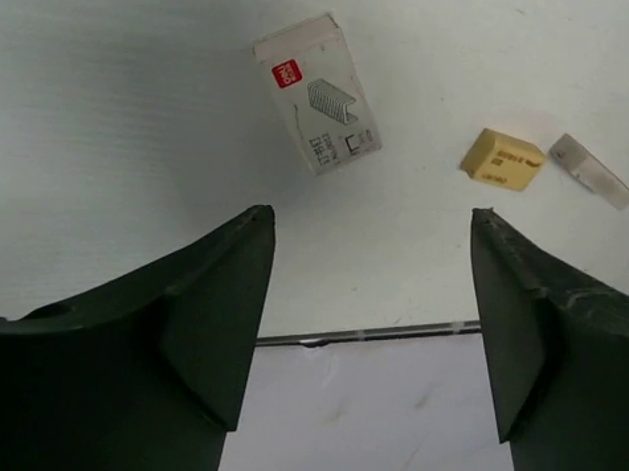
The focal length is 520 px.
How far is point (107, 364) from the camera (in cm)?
6.4
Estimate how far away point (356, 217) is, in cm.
24.5
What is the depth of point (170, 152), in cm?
19.5
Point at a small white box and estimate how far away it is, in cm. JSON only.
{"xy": [306, 58], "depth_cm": 17.3}
